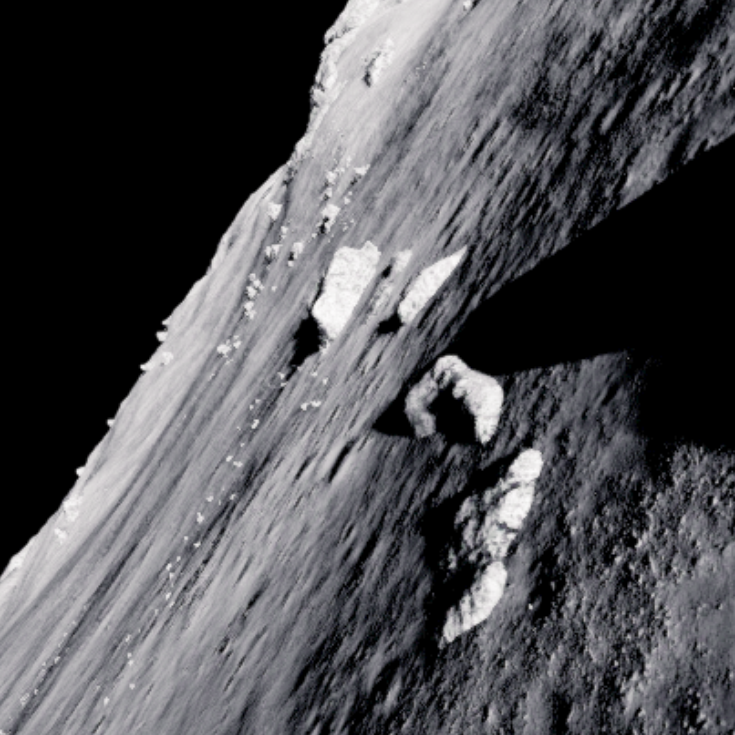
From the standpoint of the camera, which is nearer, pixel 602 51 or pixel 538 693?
pixel 538 693

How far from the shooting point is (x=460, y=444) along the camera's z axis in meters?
11.3

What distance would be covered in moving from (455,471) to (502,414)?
1378 mm

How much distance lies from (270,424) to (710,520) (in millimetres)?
25064

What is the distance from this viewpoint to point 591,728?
5373 mm

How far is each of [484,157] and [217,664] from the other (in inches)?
858

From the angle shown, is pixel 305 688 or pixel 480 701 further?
pixel 305 688

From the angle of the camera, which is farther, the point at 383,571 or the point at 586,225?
the point at 586,225

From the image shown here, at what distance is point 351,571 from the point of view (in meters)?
12.3

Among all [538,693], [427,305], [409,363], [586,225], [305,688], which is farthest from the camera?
[427,305]

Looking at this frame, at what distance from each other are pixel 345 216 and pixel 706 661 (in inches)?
2213

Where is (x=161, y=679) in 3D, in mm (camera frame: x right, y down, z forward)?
(-6859, 10401, 19044)

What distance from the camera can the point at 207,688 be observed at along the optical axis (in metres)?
15.3

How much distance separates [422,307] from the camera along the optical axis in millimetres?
19792

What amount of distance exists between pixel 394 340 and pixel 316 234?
53.2 metres

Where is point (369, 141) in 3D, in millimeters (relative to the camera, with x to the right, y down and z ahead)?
(229, -29245, 76863)

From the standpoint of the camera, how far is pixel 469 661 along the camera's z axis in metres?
7.33

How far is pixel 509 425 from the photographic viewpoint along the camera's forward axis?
395 inches

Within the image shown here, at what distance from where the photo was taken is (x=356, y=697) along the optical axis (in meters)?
9.16

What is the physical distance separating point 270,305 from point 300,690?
60.4m

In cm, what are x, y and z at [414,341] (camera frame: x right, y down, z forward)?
(148, -77, 1828)

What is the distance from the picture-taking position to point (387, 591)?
10.3 metres

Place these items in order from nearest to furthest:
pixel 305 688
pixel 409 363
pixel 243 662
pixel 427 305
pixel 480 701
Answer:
pixel 480 701
pixel 305 688
pixel 243 662
pixel 409 363
pixel 427 305
